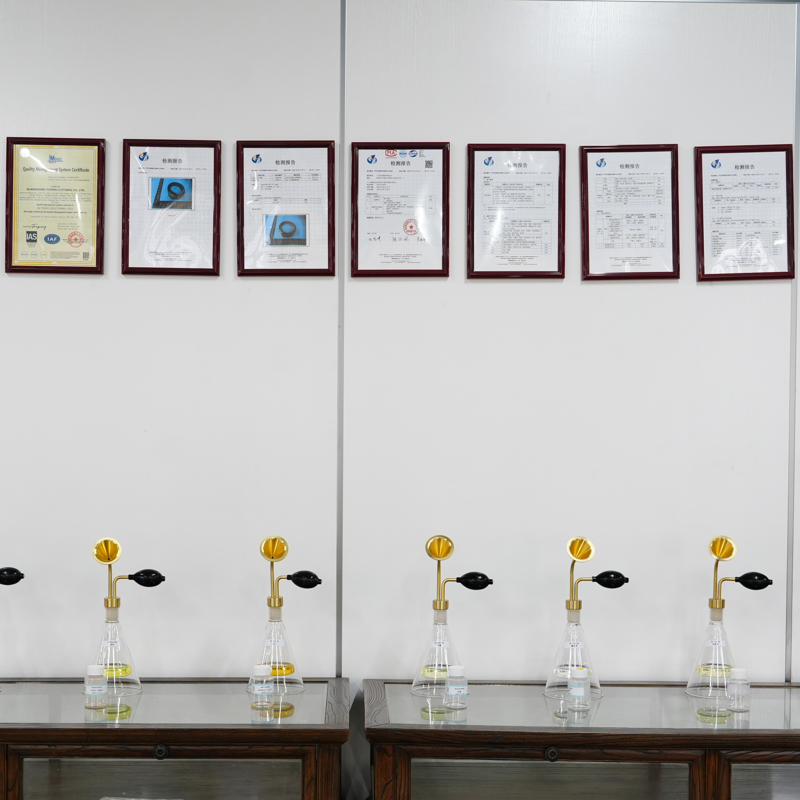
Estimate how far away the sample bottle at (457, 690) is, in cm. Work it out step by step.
Endpoints: (458, 664), (454, 710)
Physical size ≈ 9.9 cm
Apparent size = √((458 − 454)² + (710 − 664)²) = 46 px
Focal length ≈ 1450 px
Depth = focal length × physical size ÷ apparent size = 1450 × 9.9 ÷ 46 = 312.1 cm
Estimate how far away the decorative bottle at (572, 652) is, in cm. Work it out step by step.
Endpoints: (589, 541), (564, 704)
Physical size ≈ 38.1 cm
Apparent size = √((589 − 564)² + (704 − 541)²) = 165 px
Depth = focal length × physical size ÷ apparent size = 1450 × 38.1 ÷ 165 = 334.8 cm
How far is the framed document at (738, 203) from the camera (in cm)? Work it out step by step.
Endpoints: (744, 146), (744, 278)
Physical size ≈ 32.4 cm
Apparent size = 278 − 146 = 132 px
Depth = focal length × physical size ÷ apparent size = 1450 × 32.4 ÷ 132 = 355.9 cm
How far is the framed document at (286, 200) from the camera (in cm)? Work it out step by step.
Endpoints: (286, 141), (286, 275)
Physical size ≈ 32.2 cm
Apparent size = 275 − 141 = 134 px
Depth = focal length × physical size ÷ apparent size = 1450 × 32.2 ÷ 134 = 348.4 cm
